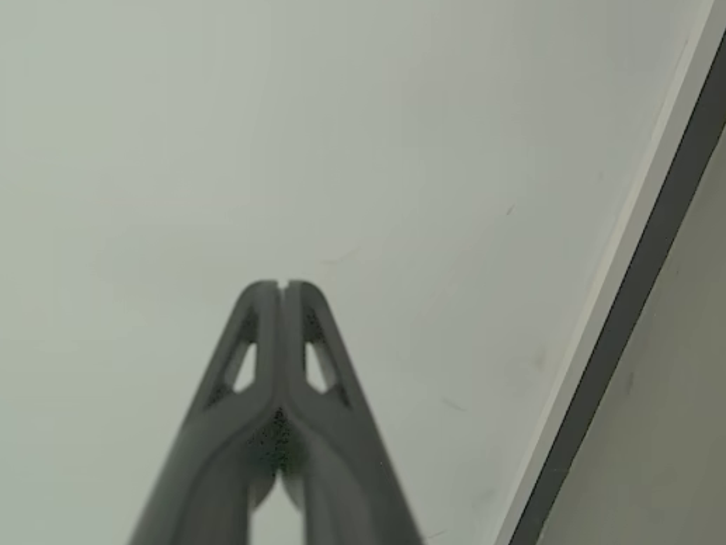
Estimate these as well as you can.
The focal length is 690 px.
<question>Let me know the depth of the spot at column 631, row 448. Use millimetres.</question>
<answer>Somewhere near 849 mm.</answer>
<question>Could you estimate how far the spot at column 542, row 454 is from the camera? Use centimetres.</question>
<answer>Maybe 94.2 cm.</answer>
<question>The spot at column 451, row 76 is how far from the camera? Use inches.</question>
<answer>That's 25.7 in.</answer>
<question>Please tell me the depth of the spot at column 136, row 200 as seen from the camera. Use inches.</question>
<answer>26.6 in.</answer>
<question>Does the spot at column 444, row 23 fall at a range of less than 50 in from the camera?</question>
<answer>yes</answer>
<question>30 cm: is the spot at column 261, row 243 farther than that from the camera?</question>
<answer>yes</answer>
